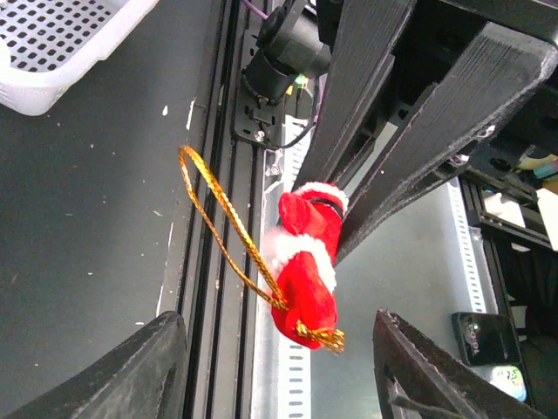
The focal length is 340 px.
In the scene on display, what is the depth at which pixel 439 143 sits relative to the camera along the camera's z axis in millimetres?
88

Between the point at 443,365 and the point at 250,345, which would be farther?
the point at 250,345

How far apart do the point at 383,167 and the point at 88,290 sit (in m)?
0.294

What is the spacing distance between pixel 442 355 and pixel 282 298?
3.3cm

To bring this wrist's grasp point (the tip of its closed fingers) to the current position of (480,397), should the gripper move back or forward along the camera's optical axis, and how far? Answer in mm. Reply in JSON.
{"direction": "back", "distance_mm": 43}

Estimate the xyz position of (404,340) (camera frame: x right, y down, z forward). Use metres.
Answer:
(0.027, 0.028, 0.074)

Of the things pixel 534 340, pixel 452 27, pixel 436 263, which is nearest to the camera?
pixel 452 27

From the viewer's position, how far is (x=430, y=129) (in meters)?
0.089

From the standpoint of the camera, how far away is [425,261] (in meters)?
0.549

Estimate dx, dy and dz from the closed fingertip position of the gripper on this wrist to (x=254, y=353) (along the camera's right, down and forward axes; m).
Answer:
(-0.028, 0.114, 0.257)

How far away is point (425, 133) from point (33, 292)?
1.037 ft

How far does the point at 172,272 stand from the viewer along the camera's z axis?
34.2cm

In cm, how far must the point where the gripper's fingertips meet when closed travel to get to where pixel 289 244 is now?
3.3

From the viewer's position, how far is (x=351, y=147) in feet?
0.377

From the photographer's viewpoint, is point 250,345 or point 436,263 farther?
point 436,263

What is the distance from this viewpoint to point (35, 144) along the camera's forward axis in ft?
1.039

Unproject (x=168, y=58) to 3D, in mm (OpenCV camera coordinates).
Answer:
(-142, -195, 432)

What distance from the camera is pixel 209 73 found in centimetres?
45.8

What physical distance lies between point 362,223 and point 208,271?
288 mm

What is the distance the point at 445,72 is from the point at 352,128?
0.041m

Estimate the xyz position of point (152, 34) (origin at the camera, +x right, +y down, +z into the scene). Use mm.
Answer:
(-163, -225, 431)

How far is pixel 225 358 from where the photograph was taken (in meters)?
0.337

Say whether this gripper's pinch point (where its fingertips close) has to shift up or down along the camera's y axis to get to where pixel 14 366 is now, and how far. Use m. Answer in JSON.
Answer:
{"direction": "down", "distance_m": 0.083}

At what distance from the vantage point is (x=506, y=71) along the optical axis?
0.269 ft

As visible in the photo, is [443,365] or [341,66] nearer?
[443,365]

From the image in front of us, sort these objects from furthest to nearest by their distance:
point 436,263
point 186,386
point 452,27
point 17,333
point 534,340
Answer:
point 534,340, point 436,263, point 186,386, point 17,333, point 452,27

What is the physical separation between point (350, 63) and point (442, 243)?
0.569 meters
